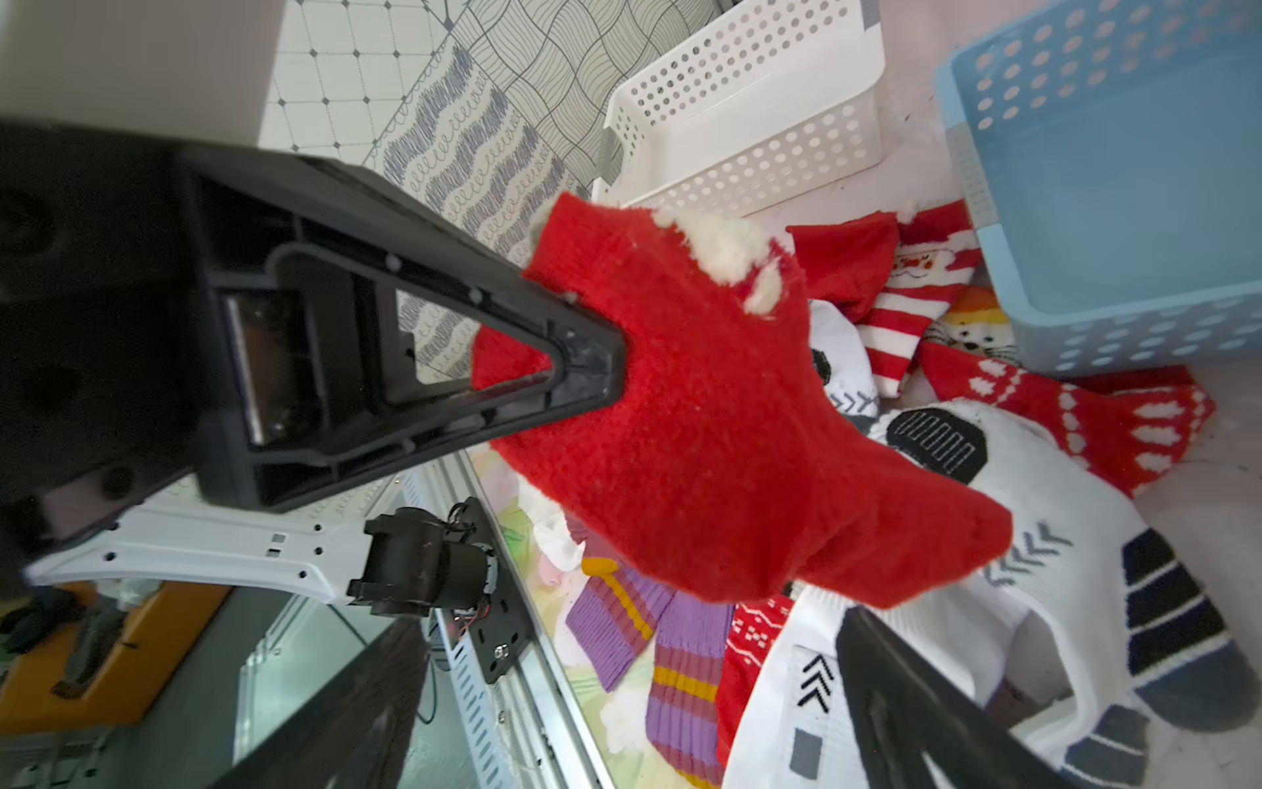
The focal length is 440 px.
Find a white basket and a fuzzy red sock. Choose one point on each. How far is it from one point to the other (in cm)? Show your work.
White basket: at (750, 158), depth ~ 40.0 cm
Fuzzy red sock: at (716, 425), depth ~ 9.4 cm
Offset across the image ~ 22.1 cm
Depth offset = 40.0 - 9.4 = 30.6 cm
Straight-line distance = sqrt(offset across the image**2 + depth offset**2) = sqrt(22.1**2 + 30.6**2) = 37.7 cm
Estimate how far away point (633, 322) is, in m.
0.09
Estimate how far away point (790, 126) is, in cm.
36.7
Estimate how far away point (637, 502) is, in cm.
9.5
